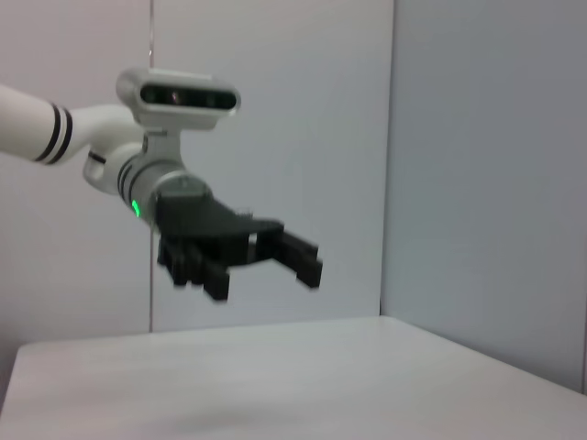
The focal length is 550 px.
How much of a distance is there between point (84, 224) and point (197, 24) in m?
0.337

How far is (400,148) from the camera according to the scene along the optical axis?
953mm

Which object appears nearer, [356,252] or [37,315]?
[37,315]

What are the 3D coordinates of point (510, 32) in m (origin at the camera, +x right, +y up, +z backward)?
(0.277, 0.248, -0.737)

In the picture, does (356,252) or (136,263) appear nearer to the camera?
(136,263)

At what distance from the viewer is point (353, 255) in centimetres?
97.4

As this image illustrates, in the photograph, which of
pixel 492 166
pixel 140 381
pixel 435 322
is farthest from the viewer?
pixel 435 322

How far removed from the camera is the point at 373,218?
0.984m

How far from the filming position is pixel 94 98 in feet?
2.578

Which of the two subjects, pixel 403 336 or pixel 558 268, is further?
pixel 403 336

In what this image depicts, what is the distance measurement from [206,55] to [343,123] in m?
0.252

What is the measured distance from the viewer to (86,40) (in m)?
0.776

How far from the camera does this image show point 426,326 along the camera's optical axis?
906mm

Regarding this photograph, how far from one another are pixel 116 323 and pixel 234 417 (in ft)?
1.151

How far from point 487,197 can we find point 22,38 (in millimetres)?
666

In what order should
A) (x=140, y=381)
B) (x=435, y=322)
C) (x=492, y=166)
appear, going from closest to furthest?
1. (x=140, y=381)
2. (x=492, y=166)
3. (x=435, y=322)

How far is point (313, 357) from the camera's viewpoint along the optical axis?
74.5 cm

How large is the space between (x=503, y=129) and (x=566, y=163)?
110mm

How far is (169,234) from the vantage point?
1.356ft

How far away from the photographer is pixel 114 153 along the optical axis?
20.37 inches

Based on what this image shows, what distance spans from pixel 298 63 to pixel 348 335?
442mm

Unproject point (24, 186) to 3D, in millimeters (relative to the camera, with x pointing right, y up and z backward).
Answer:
(-374, 47, -761)

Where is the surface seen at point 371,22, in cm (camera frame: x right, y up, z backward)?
(12.1, 33.7, -94.7)
